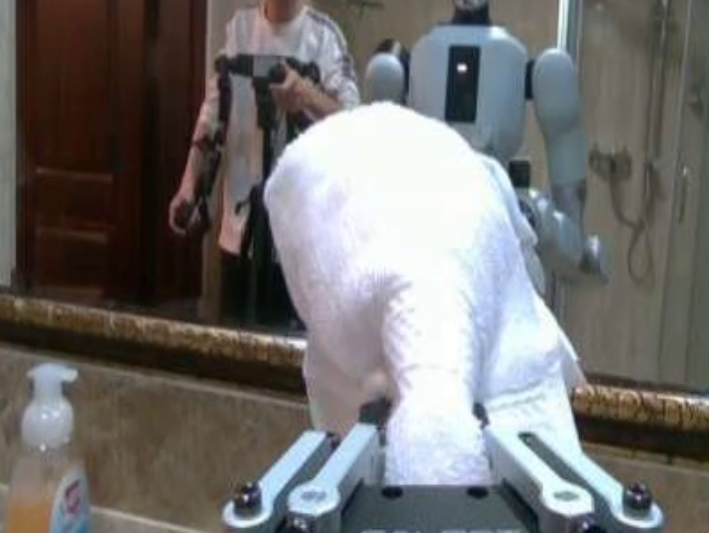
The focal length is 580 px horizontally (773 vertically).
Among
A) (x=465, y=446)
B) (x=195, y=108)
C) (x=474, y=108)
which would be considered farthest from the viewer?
(x=195, y=108)

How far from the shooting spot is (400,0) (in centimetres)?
289.2

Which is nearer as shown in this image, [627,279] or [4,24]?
[4,24]

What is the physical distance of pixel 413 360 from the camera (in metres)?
0.185

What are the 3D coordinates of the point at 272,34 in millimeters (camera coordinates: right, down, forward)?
(-251, -540, 1792)

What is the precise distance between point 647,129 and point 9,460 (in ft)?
8.675

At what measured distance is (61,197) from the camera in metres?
2.196

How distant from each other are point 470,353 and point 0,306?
66.0 centimetres

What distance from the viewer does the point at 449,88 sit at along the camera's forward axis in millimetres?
1257

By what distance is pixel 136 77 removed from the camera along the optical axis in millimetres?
2079

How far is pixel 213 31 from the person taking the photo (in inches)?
83.94

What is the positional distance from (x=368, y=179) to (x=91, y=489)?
0.579 metres

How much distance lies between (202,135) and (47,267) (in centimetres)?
85.2

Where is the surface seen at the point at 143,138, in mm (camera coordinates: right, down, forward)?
(-743, -344, 2095)

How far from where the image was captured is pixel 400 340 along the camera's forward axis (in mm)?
191

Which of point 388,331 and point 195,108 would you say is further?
point 195,108

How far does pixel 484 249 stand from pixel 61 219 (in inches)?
90.20

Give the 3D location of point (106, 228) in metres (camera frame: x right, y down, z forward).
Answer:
(-0.895, -0.109, 2.160)

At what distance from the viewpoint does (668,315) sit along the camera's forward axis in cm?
253.8

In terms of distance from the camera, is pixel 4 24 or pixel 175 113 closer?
pixel 4 24

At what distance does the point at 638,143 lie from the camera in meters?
2.588

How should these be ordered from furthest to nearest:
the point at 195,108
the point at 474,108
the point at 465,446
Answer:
the point at 195,108, the point at 474,108, the point at 465,446

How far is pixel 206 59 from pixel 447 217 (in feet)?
6.736
